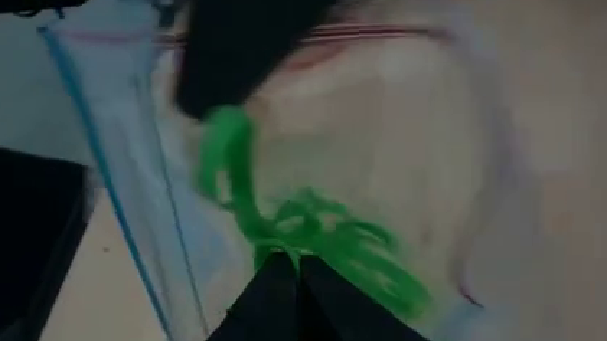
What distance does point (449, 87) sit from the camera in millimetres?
346

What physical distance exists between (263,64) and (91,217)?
0.978ft

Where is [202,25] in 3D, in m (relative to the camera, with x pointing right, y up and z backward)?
(-0.020, 0.028, -0.090)

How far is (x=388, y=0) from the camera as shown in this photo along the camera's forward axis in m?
0.407

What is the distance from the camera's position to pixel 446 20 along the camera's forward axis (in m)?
0.382

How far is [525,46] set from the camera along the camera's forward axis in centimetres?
35.3

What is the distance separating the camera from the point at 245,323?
2.71 inches

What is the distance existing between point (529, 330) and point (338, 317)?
0.217m

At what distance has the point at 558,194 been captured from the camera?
28.8 centimetres

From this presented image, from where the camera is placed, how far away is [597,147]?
11.85 inches

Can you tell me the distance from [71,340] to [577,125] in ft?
1.154

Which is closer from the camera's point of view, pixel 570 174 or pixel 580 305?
pixel 580 305

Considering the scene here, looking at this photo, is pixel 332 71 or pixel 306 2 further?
pixel 332 71

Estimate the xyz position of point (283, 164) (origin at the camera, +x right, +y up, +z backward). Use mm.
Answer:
(-15, 4, -335)

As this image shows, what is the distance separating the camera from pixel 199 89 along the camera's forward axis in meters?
0.094

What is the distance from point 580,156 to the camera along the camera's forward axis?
300 mm

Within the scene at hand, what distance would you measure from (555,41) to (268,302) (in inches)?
13.65

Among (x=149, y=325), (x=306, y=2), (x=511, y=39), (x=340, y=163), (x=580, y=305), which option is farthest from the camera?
(x=511, y=39)

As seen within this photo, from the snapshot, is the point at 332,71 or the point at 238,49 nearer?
the point at 238,49

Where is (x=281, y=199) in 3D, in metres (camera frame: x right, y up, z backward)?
(-0.015, -0.020, -0.320)

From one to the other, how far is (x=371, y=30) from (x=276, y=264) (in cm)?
32.9

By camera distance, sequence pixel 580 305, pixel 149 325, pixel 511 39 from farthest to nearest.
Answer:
pixel 511 39 > pixel 149 325 > pixel 580 305

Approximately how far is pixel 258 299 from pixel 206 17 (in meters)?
0.054
